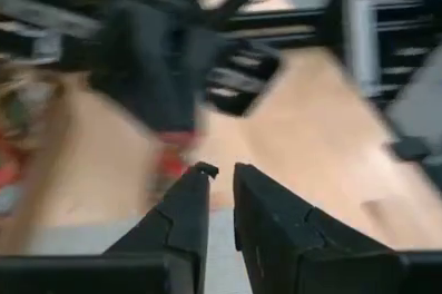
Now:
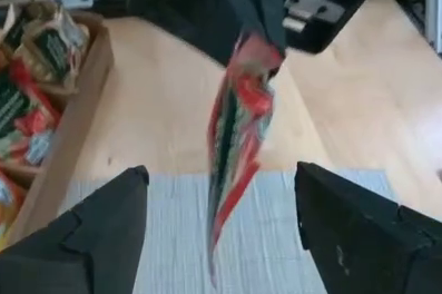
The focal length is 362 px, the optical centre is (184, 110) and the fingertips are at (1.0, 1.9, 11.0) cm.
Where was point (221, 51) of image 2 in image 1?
[155, 124]
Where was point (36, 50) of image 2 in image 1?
[1, 109]
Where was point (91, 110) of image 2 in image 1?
[53, 162]
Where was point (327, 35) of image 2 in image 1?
[249, 103]
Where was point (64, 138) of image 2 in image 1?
[26, 190]
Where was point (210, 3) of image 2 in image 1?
[149, 85]
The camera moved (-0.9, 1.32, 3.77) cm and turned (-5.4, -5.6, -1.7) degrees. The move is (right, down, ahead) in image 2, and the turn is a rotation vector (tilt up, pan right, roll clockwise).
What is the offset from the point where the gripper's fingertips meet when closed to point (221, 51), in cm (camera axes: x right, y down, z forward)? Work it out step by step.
Match in image 1: (155, 124)
Lens distortion: small
Corrected for the turn = (155, 124) rotated by (5.4, 5.6, 1.7) degrees = (191, 90)
Parallax in y = 90 - 51 = 39 px
Pixels from centre = 90 - 110 = -20 px
Depth = (focal length * move down - pixels from centre * move ahead) / parallax = (362 * 1.32 - (-20) * 3.77) / 39 = (477.84 - (-75.4)) / 39 = 553.24 / 39 = 14.2 cm
Right of the camera = (x - centre x) * depth / focal length = (221 - 184) * 14.2 / 362 = 1.5 cm
Down from the camera = (y - centre y) * depth / focal length = (51 - 110) * 14.2 / 362 = -2.3 cm
From the fingertips = (right, down, depth) - fingertips = (1.5, -2.3, 14.2) - (1.0, 1.9, 11.0) = (0.5, -4.2, 3.2) cm
Would closing now pinch that exact spot? no
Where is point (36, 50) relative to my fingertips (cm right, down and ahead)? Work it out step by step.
Match in image 1: (1, 109)
Lens distortion: small
Corrected for the turn = (1, 109) rotated by (5.4, 5.6, 1.7) degrees = (43, 71)
Parallax in y = 71 - 50 = 21 px
Pixels from centre = 71 - 110 = -39 px
Depth = (focal length * move down - pixels from centre * move ahead) / parallax = (362 * 1.32 - (-39) * 3.77) / 21 = (477.84 - (-147.03)) / 21 = 624.87 / 21 = 29.8 cm
Right of the camera = (x - centre x) * depth / focal length = (36 - 184) * 29.8 / 362 = -12.2 cm
Down from the camera = (y - centre y) * depth / focal length = (50 - 110) * 29.8 / 362 = -4.9 cm
From the fingertips = (right, down, depth) - fingertips = (-12.2, -4.9, 29.8) - (1.0, 1.9, 11.0) = (-13.2, -6.8, 18.8) cm
Would closing now pinch that exact spot? no
